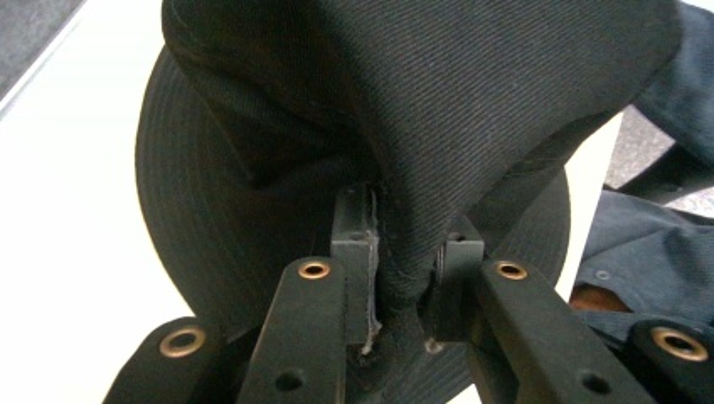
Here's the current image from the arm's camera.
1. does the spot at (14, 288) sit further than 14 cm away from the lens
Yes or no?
yes
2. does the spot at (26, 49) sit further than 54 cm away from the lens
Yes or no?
yes
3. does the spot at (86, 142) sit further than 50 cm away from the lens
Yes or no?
no
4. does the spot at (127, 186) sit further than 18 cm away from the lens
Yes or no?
yes
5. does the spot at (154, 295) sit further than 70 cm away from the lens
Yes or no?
no
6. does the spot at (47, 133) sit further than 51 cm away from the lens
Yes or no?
no
